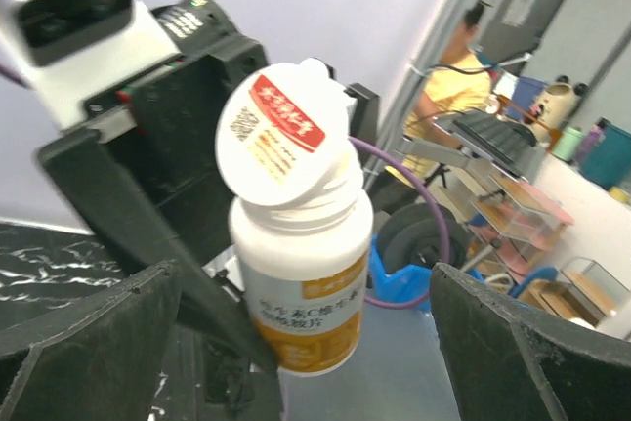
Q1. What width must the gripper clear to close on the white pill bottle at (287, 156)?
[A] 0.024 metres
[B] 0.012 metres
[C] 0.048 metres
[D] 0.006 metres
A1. C

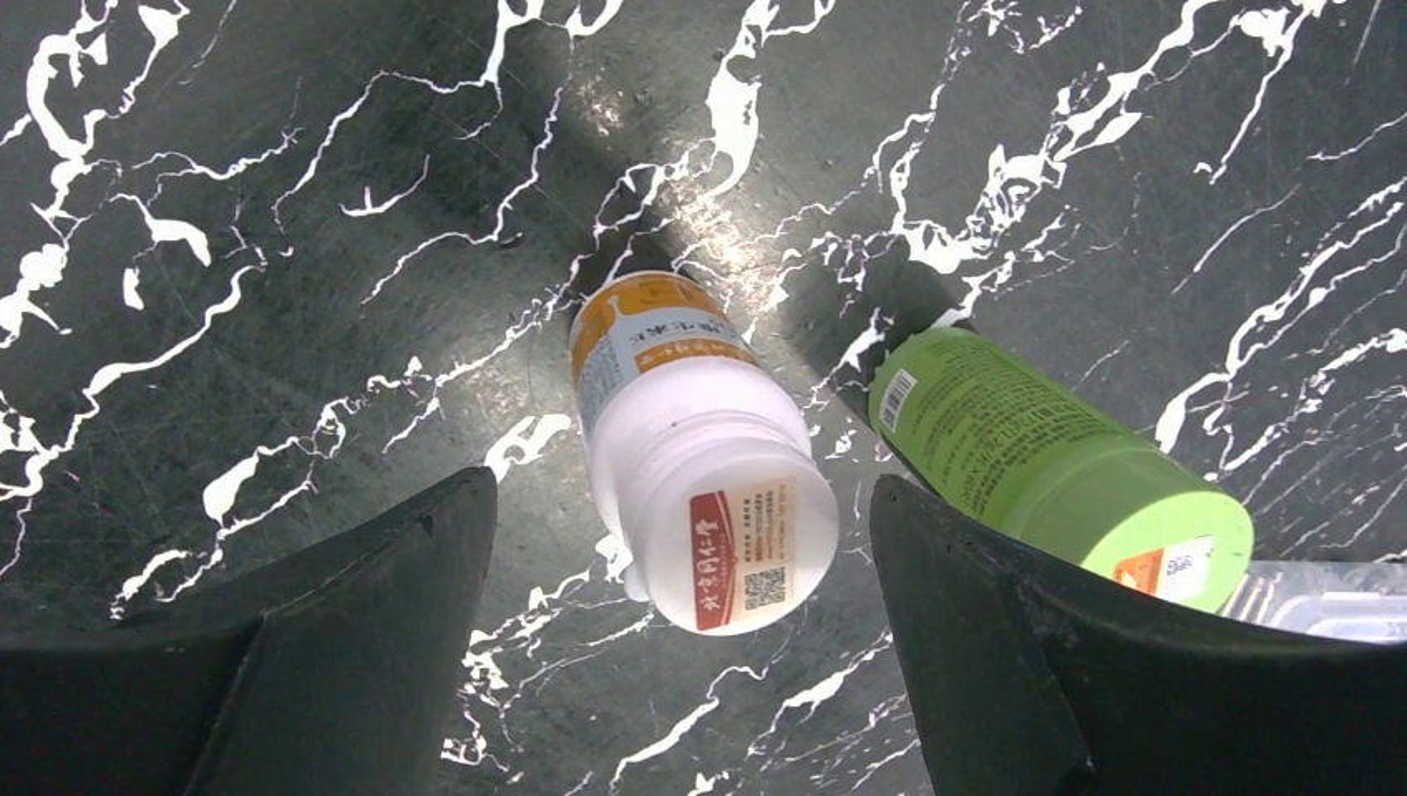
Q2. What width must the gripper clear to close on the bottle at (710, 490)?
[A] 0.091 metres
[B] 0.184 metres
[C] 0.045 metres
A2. C

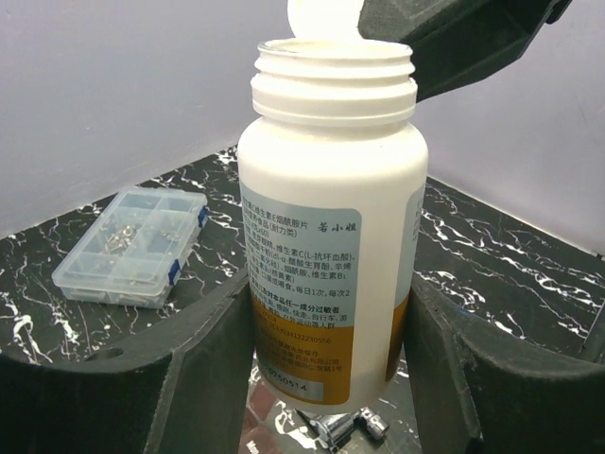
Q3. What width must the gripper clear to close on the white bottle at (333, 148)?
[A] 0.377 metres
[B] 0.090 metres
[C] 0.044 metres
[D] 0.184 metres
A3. C

